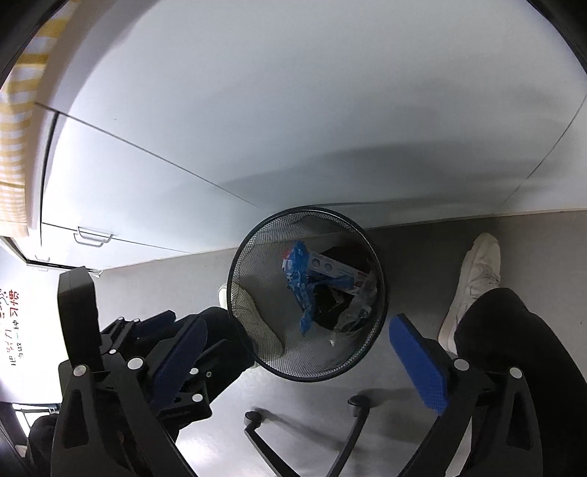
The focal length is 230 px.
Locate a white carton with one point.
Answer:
[331, 272]

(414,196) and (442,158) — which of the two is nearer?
(442,158)

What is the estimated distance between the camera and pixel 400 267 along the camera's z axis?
0.475 metres

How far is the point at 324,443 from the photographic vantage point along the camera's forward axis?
44.4 centimetres

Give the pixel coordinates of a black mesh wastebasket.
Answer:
[254, 316]

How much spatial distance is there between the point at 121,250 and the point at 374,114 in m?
0.786

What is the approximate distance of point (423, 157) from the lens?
19.2cm

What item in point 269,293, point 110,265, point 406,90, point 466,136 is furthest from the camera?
point 110,265

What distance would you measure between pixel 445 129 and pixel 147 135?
0.806 ft

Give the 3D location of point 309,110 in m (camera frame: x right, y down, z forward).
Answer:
(0.011, -0.090, 0.142)

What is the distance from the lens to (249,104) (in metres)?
0.133

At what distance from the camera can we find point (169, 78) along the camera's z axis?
9.7 cm

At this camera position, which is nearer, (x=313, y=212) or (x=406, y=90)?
(x=406, y=90)

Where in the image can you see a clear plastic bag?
(359, 309)

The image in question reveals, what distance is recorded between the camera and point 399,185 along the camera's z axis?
0.259m

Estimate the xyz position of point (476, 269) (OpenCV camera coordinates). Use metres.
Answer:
(0.359, 0.053, 0.335)

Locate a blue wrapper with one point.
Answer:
[300, 290]

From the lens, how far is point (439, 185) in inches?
9.80

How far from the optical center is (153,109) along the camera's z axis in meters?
0.118

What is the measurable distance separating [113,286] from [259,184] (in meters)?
1.543

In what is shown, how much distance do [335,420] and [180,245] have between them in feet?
2.091
